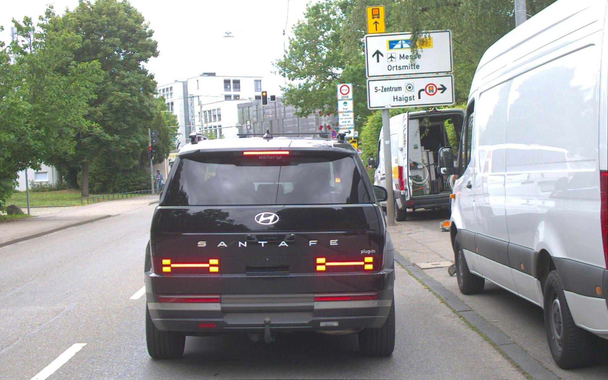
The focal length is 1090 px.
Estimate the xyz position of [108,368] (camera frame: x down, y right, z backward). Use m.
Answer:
(1.36, -1.45, -8.14)

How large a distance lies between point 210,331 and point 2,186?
2915cm

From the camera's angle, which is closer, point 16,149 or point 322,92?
point 16,149

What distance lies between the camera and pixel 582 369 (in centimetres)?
739

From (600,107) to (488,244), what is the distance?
13.3ft

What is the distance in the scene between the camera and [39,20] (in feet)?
122

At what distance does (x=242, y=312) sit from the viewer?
743 cm

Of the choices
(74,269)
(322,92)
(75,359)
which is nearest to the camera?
(75,359)

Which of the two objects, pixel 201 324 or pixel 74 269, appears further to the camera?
pixel 74 269

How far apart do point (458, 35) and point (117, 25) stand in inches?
1531

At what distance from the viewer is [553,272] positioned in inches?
318

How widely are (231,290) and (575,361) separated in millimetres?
2380

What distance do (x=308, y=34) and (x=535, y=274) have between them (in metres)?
58.1

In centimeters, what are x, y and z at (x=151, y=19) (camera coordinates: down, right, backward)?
(-957, -872, -6274)

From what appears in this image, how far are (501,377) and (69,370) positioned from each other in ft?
10.3

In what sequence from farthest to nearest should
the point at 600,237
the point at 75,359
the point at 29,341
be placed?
the point at 29,341, the point at 75,359, the point at 600,237

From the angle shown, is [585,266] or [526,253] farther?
[526,253]

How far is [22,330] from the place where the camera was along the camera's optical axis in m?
10.2

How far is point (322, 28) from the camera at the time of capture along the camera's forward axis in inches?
2511

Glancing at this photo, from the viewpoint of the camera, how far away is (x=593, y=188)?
6.60 metres

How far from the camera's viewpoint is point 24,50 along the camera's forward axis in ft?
114

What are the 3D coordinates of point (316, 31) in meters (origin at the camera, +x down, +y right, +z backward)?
(-8.98, 0.83, -63.53)

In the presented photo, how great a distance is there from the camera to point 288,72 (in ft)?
213
